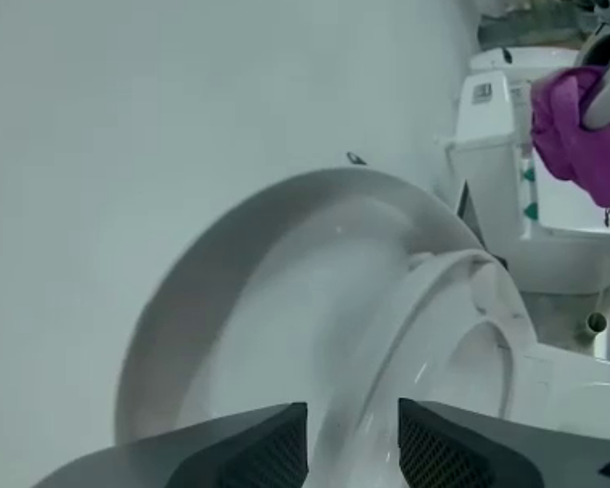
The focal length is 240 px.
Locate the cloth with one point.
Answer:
(591, 145)

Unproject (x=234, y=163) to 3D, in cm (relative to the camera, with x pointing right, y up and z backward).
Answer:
(-12.9, 14.6, -44.3)

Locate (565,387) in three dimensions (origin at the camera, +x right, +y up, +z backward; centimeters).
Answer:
(47.9, -25.3, -24.7)

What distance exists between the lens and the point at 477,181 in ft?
1.600

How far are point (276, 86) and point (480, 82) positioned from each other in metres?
0.543

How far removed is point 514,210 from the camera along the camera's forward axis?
1.577 ft

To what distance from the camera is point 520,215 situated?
1.606ft

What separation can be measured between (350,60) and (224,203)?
1.821 feet

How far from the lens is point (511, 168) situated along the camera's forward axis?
412 mm

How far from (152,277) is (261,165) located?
10.92 inches

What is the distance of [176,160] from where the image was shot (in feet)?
1.262

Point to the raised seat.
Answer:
[453, 337]

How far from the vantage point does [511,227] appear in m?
0.524

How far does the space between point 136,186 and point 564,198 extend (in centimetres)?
96.6

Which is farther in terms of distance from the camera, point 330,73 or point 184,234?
point 330,73

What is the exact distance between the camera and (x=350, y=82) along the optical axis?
0.623 meters

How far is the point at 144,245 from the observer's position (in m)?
0.353

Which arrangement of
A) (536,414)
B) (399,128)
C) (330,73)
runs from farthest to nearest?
(399,128) > (330,73) > (536,414)

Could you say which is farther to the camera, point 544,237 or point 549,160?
point 544,237
